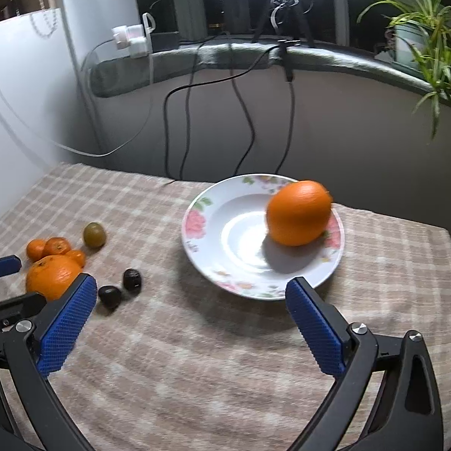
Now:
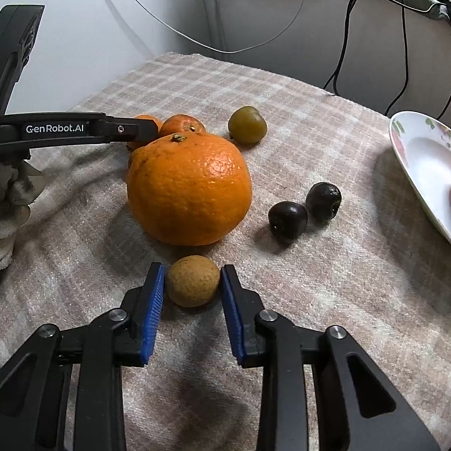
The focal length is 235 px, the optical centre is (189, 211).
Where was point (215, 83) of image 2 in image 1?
[85, 195]
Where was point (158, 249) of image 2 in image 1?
hidden
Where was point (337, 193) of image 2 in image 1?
[136, 274]
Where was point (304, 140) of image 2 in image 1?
[133, 235]
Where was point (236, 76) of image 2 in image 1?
[101, 184]
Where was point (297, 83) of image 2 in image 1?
[143, 179]
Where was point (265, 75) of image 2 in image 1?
[120, 179]
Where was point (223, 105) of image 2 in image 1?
[86, 217]
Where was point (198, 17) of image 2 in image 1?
[82, 122]
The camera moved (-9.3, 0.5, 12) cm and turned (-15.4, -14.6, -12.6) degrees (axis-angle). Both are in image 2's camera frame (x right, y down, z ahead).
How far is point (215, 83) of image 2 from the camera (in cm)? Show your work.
In image 1: (85, 195)
Lens distortion: too large to triangulate
Depth ~ 27.0 cm
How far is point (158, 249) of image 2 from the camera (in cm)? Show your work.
In image 1: hidden, so can't triangulate
Depth ~ 14.8 cm
